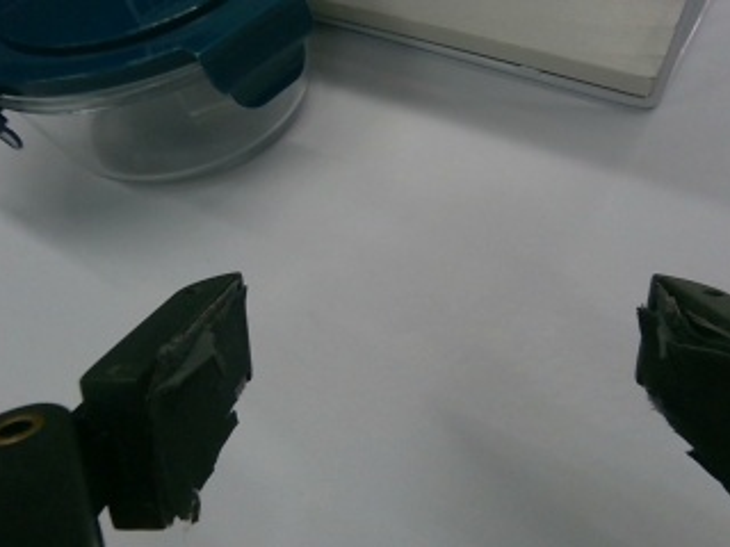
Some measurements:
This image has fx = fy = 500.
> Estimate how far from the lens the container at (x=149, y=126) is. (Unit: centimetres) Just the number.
25.7
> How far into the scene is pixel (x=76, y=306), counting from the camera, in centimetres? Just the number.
20.2
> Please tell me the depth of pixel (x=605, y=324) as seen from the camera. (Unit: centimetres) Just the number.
16.3
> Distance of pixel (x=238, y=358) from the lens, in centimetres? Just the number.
9.1
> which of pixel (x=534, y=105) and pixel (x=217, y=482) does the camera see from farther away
pixel (x=534, y=105)
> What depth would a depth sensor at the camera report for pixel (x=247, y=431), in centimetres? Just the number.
16.4
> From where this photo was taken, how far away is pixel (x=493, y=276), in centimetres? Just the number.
18.0
